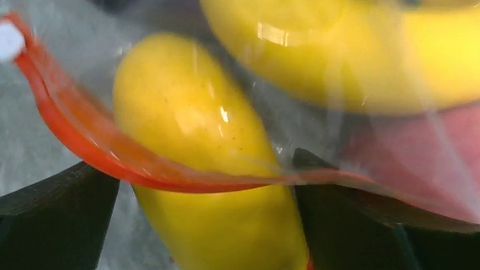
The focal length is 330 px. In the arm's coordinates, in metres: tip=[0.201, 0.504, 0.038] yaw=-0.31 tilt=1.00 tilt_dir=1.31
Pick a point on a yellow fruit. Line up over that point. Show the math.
Yellow fruit: at (237, 244)
Going straight down, the gripper lands at: (205, 156)
Gap right in the picture ≈ 0.015 m
Gap up in the picture ≈ -0.029 m
Picture right, in the arm's axes = (cos(yaw), sin(yaw)) = (cos(-0.31), sin(-0.31)) = (0.952, -0.305)
Picture up, in the arm's axes = (-sin(yaw), cos(yaw)) = (0.305, 0.952)
Move = gap right · picture right + gap up · picture up = 0.015 · (0.952, -0.305) + (-0.029) · (0.305, 0.952) = (0.005, -0.032) m
New position = tip + move = (0.201, 0.504) + (0.005, -0.032) = (0.206, 0.472) m
Distance to move = √(0.005² + (-0.032)²) = 0.032 m
Lined up to begin with (within 0.02 m)? 0.032 ≥ 0.02, so no
